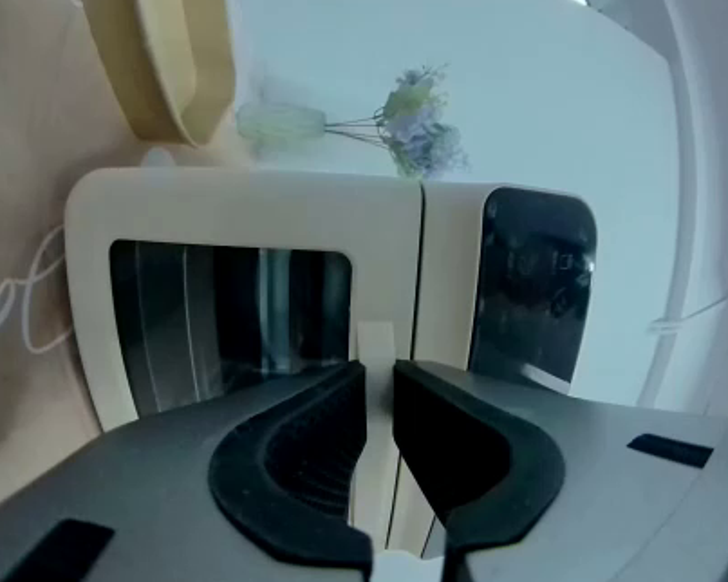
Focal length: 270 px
* **estimated depth of point (291, 161) (mm):** 388
* **depth to point (600, 252) (mm):** 587
* **point (188, 49)/point (371, 138) farther from lens:** point (371, 138)
* **camera-to-point (387, 290) distance (mm):** 111
